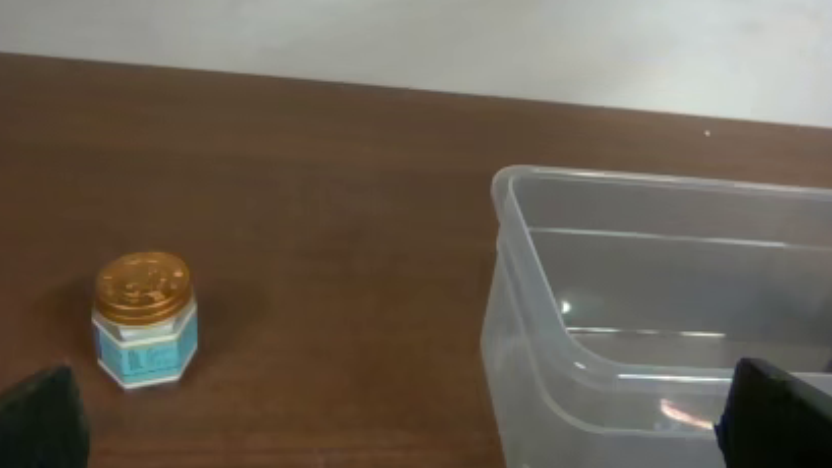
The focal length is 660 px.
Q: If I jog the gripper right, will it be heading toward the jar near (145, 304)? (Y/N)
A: N
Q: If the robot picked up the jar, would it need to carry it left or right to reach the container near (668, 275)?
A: Right
